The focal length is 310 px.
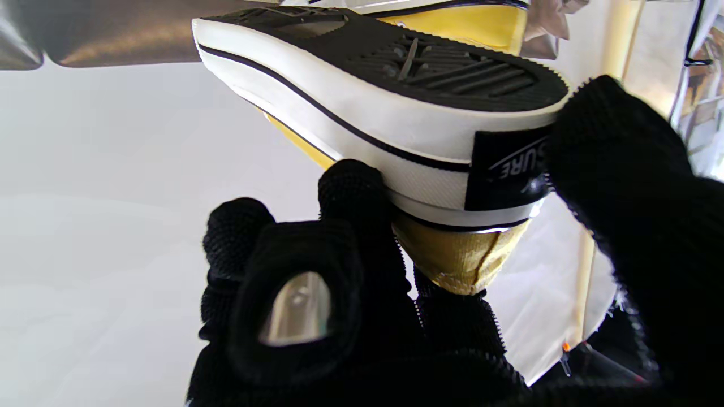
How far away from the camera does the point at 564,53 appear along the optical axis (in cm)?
64.3

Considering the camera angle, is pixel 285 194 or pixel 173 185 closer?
pixel 173 185

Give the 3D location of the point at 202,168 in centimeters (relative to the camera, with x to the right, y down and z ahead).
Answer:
(-19.1, -3.7, 35.3)

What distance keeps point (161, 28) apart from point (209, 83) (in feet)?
0.203

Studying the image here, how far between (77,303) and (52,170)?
0.443 ft

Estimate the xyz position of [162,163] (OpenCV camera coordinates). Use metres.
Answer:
(-0.222, -0.041, 0.330)

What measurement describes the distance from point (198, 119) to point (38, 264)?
0.667ft

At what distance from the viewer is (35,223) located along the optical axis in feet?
0.930

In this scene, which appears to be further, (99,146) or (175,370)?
(175,370)

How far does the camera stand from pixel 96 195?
0.305 m

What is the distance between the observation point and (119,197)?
31.6cm

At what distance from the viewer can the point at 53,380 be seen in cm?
30.8

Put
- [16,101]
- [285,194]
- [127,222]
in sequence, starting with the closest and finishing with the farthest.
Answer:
[16,101] < [127,222] < [285,194]

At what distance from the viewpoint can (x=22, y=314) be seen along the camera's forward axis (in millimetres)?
288

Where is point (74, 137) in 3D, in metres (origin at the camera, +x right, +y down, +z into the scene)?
(-0.278, -0.060, 0.287)

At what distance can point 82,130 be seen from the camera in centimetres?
29.0

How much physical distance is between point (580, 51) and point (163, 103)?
2.574ft

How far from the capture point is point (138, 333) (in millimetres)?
346

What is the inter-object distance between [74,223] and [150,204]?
0.064m

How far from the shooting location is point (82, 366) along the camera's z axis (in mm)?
320

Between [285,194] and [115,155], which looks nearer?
[115,155]

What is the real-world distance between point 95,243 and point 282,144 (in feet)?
0.728

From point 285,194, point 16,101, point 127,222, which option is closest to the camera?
point 16,101
